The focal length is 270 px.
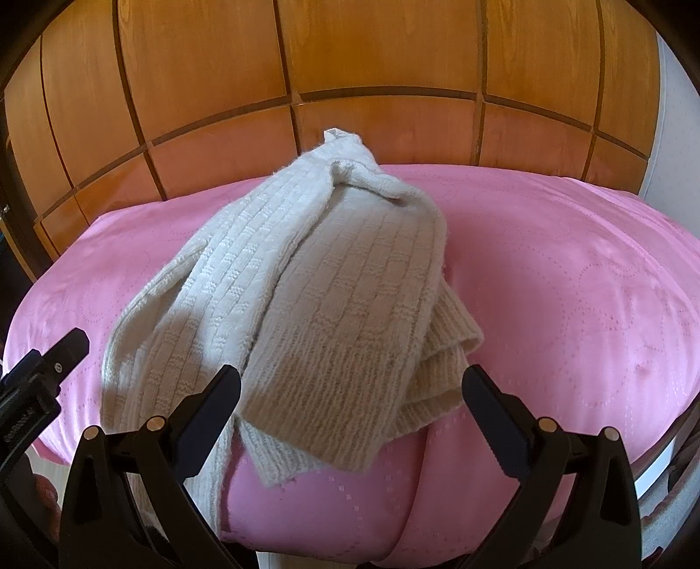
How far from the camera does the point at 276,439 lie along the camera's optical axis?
0.14m

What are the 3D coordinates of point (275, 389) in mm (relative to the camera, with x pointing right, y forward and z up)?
(-47, 153, -58)

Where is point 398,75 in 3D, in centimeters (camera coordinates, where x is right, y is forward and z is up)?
(9.0, 39.5, 42.8)

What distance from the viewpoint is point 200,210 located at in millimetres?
414

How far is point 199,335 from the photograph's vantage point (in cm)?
19.2

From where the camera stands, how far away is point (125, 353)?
0.18 meters

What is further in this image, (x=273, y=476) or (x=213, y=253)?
(x=213, y=253)

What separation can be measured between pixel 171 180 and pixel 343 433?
0.69 meters

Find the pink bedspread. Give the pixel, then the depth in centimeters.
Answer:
[568, 281], 22.5 centimeters

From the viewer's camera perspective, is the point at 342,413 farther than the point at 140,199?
No

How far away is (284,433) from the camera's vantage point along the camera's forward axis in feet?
0.45

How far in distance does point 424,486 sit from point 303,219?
24.0 centimetres

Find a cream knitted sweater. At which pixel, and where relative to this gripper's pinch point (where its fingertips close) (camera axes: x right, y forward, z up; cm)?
(332, 281), offset (-1.6, 7.1, 4.6)

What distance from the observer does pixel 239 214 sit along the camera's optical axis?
0.906 feet

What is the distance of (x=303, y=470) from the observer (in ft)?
0.45

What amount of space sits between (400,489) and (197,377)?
16.2 centimetres

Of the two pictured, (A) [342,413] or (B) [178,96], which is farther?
(B) [178,96]

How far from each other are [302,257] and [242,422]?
0.14 m

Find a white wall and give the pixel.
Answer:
(669,131)

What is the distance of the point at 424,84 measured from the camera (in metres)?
0.41
